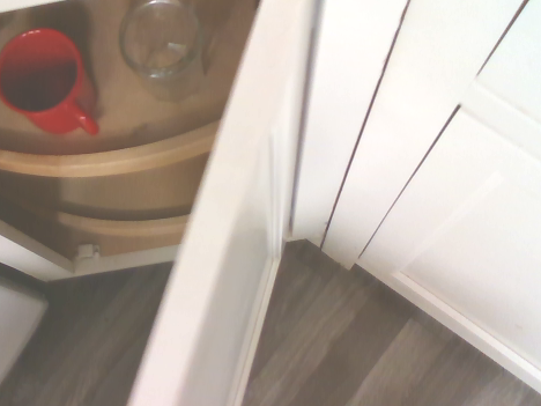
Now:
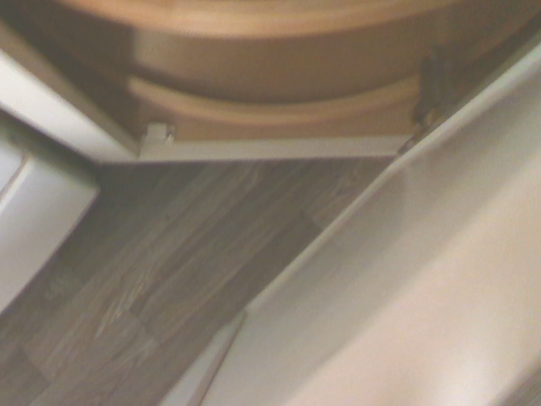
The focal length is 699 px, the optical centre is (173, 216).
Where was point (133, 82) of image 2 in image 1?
[61, 216]
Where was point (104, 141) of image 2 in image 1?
[44, 263]
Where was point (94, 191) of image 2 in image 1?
[42, 304]
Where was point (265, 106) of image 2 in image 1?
[160, 221]
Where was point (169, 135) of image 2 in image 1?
[95, 253]
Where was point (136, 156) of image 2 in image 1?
[72, 272]
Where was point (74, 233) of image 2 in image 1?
[32, 343]
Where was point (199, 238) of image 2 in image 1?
[133, 333]
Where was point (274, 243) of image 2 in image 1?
hidden
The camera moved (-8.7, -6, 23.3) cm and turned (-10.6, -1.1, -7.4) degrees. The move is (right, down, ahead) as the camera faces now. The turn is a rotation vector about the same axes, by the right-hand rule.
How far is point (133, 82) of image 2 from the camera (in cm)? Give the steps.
Same point in image 1: (61, 216)
Lens distortion: small
Without the rotation = (61, 216) rotated by (10.6, 1.1, 7.4) degrees = (82, 72)
Shift in x = 82 - 133 = -51 px
Pixels from centre = 82 - 173 = -91 px
Depth = (focal length × move right - pixels from centre × move ahead) / shift = (699 × (-8.7) - (-91) × 23.3) / (-51) = (-6081.3 - (-2120.3)) / (-51) = -3961 / (-51) = 77.7 cm
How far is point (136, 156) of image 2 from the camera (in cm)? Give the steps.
Same point in image 1: (72, 272)
Lens distortion: small
Without the rotation = (72, 272) rotated by (10.6, 1.1, 7.4) degrees = (87, 130)
Shift in x = 87 - 136 = -49 px
Pixels from centre = 87 - 173 = -86 px
Depth = (focal length × move right - pixels from centre × move ahead) / shift = (699 × (-8.7) - (-86) × 23.3) / (-49) = (-6081.3 - (-2003.8)) / (-49) = -4077.5 / (-49) = 83.2 cm
